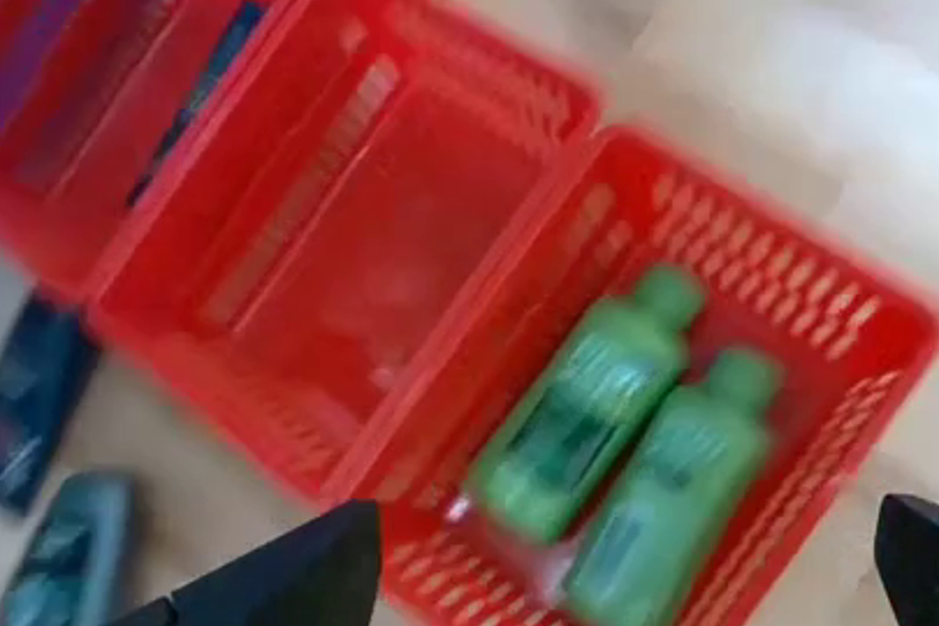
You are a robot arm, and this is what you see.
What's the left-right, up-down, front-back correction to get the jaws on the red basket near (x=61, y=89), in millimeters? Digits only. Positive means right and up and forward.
[-223, +73, +239]

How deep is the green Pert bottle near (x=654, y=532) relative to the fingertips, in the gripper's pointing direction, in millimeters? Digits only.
108

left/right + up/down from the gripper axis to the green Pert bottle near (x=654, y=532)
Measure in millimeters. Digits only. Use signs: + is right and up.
[+13, -59]

